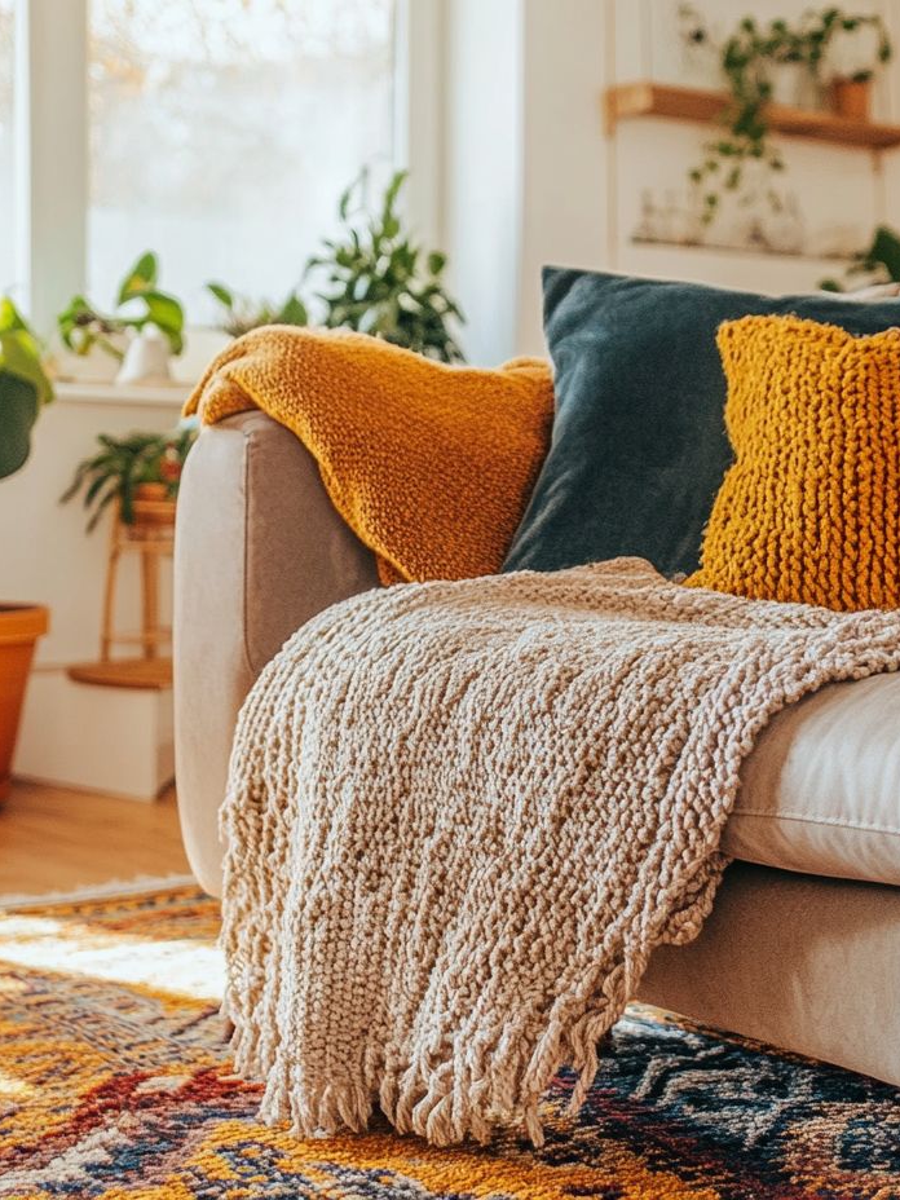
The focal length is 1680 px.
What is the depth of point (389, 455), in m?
1.65
